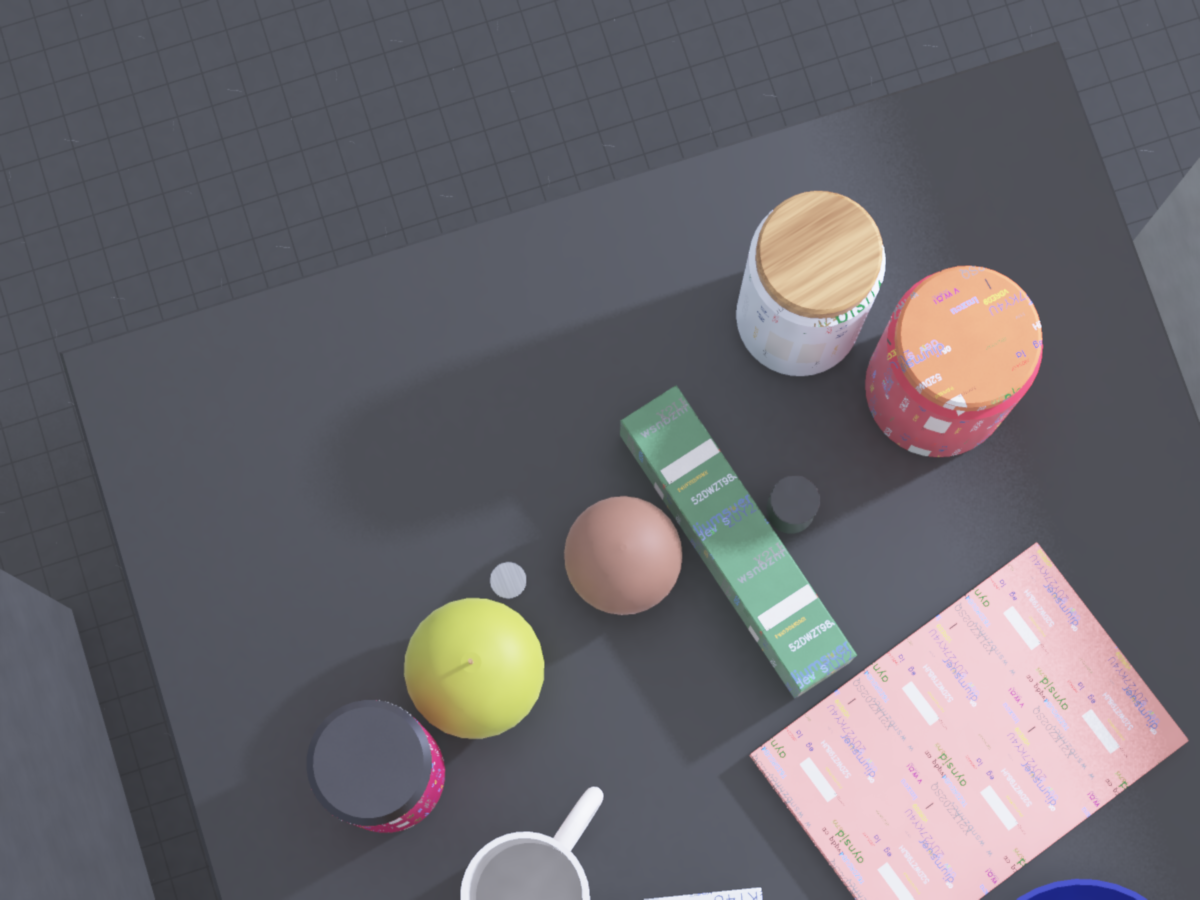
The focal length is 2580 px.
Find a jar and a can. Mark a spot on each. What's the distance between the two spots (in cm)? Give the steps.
Jar: pixel (809, 282), depth ≈ 136.1 cm
Can: pixel (375, 767), depth ≈ 134.8 cm
Gap across the image ≈ 34.2 cm
Depth gap = 136.1 − 134.8 = 1.3 cm
Straight-line distance = √(gap across the image² + depth gap²) = √(34.2² + 1.3²) = 34.2 cm
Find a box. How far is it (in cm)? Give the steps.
Position in the image: (736, 542)
Edge pixels: (645, 405), (825, 677)
Size in the image = √((825 − 645)² + (677 − 405)²) = 326 px
Actual size ≈ 18.3 cm
Distance from the camera = focal length × actual size / size in the image = 2580 × 18.3 / 326 = 144.8 cm
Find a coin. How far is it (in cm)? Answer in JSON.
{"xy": [508, 580], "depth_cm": 148.6}
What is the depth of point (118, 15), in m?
2.510
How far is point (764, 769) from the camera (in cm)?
145.5
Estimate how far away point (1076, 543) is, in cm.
149.2
